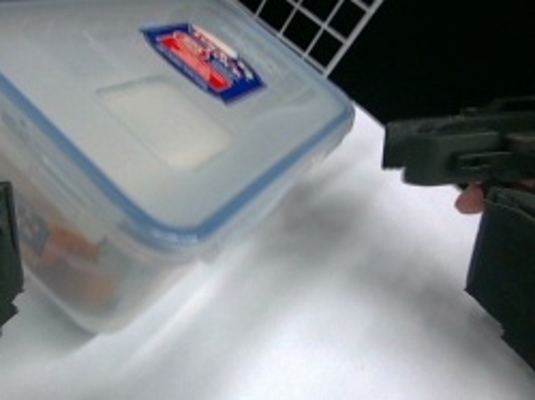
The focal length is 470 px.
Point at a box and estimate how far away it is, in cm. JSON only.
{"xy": [123, 99], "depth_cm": 16.9}
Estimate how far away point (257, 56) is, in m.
0.243
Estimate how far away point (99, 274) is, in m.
0.151
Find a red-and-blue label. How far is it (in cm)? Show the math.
Position in the image: (189, 48)
Opposite edges: (159, 25), (250, 93)
Size in pixels = √((250 - 159)² + (93 - 25)²) = 114 px
Real size ≈ 5.3 cm
Distance = focal length × real size / size in pixels = 470 × 5.3 / 114 = 21.9 cm
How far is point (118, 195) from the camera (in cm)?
13.6
